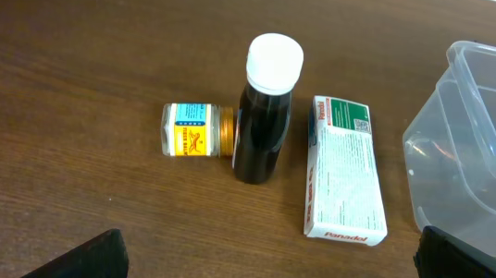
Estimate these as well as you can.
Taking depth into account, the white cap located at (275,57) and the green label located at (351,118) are 11.9cm apart.
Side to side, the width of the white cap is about 2.9cm.
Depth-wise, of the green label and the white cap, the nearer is the white cap.
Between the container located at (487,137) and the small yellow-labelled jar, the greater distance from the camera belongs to the small yellow-labelled jar.
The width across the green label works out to 3.4cm.
